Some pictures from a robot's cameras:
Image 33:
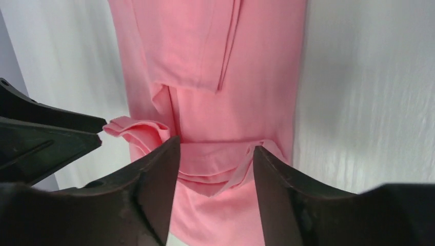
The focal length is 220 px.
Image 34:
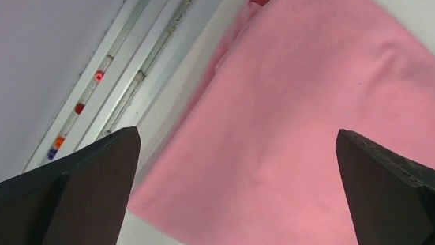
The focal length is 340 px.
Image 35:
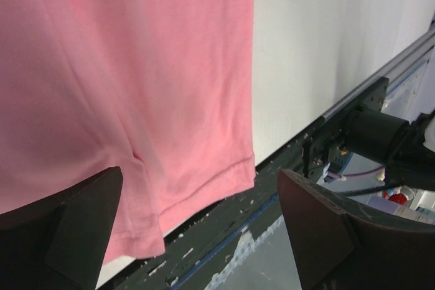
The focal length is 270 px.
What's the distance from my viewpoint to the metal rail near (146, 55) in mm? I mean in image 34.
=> 275 mm
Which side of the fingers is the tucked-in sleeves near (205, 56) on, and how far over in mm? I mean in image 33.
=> 9 mm left
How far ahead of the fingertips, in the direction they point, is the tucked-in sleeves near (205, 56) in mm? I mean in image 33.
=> 93 mm
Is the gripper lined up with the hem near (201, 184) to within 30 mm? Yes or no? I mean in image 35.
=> no
